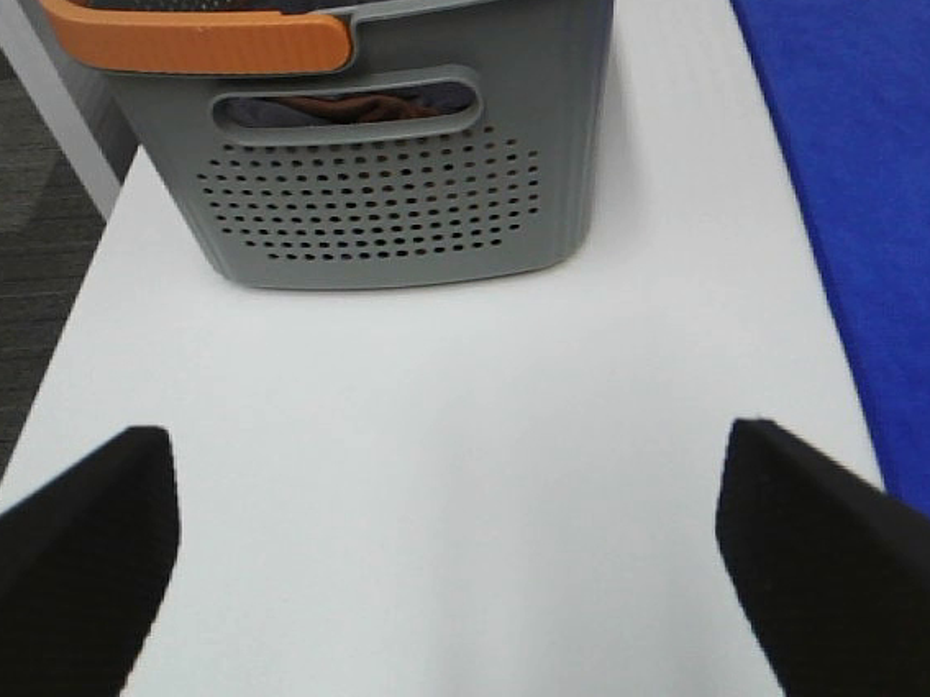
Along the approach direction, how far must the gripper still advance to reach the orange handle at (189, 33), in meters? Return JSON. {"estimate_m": 0.231}
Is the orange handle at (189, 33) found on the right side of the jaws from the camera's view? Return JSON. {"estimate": false}
